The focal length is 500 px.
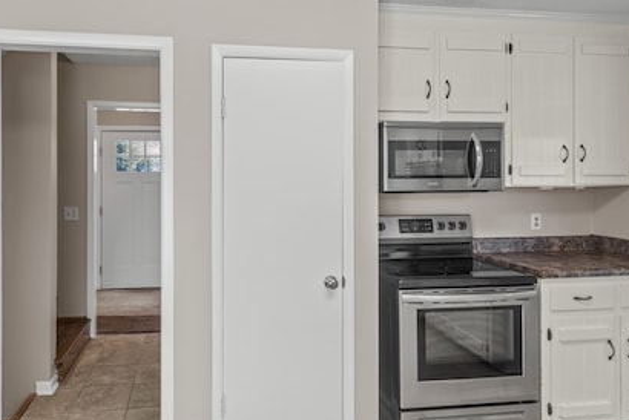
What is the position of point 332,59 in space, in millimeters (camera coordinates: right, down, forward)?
(85, -769, 2515)

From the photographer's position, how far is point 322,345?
2.61 meters

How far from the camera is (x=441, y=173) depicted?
2.98 metres

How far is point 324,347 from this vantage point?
103 inches

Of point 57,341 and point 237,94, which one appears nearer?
point 237,94

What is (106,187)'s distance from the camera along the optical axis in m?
5.74

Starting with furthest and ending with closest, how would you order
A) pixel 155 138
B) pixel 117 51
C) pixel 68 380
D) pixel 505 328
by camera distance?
pixel 155 138, pixel 68 380, pixel 505 328, pixel 117 51

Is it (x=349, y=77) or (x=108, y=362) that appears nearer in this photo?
(x=349, y=77)

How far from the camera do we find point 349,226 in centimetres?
259

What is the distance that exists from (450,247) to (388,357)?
905 millimetres

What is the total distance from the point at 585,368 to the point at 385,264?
46.6 inches

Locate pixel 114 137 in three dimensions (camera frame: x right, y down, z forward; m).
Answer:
(-2.40, -0.87, 5.69)

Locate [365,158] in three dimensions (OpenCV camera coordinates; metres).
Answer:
(0.26, -0.27, 2.60)

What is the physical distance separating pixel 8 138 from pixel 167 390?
79.2 inches

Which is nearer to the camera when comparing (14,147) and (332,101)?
(332,101)

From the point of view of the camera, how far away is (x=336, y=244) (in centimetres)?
259

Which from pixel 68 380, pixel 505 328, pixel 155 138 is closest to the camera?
pixel 505 328

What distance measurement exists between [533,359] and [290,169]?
5.37 ft

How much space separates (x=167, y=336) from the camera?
2.39 metres

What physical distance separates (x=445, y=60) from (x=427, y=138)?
50 cm

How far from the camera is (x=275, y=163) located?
2484mm

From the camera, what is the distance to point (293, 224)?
8.30 feet

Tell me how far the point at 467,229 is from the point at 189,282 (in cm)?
186
